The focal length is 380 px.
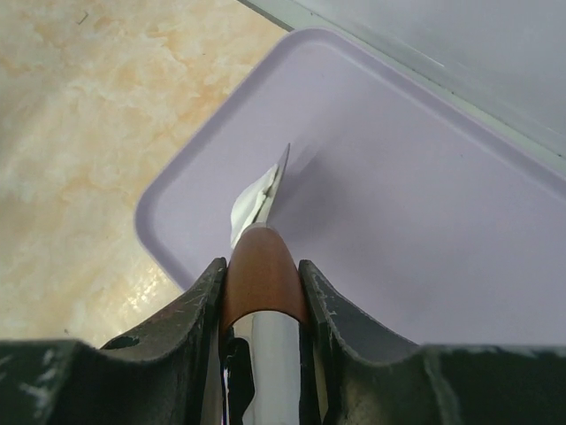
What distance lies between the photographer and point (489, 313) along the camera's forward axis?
0.762ft

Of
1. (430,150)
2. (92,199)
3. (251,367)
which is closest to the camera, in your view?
(251,367)

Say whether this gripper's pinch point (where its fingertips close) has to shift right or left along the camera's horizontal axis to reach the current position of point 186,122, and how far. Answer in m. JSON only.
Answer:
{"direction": "left", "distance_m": 0.075}

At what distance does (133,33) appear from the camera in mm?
357

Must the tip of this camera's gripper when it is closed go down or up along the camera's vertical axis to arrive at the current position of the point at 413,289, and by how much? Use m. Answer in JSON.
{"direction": "down", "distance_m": 0.028}

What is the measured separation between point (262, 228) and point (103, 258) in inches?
8.27

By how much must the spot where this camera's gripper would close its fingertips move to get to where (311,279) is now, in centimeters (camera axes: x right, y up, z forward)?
(1.5, 0.1, -3.1)

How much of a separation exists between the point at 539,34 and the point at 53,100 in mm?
387

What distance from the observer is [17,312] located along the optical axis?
315 mm

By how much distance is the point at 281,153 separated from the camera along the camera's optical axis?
0.949 feet

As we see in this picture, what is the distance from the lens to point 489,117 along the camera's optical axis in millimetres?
263

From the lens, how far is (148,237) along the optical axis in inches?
11.63

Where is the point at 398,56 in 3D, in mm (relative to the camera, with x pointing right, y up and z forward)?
(85, 115, 284)

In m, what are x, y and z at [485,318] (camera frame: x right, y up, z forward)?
(0.123, -0.064, 0.232)

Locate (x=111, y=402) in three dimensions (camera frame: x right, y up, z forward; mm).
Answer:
(-18, -20, 39)

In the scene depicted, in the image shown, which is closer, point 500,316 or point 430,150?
point 500,316

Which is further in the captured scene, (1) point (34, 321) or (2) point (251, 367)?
(1) point (34, 321)

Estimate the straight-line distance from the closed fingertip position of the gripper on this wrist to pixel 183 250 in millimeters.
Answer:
158

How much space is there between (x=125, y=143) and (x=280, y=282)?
0.270 meters

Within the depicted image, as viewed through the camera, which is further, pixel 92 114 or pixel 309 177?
pixel 92 114

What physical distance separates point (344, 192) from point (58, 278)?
0.801 feet

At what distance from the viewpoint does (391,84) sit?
0.282 m

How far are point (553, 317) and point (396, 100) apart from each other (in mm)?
170

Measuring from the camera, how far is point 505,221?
0.796ft

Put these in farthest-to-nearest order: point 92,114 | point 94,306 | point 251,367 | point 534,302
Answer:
1. point 92,114
2. point 94,306
3. point 534,302
4. point 251,367

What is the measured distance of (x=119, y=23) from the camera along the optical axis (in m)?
0.363

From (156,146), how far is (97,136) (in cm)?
6.2
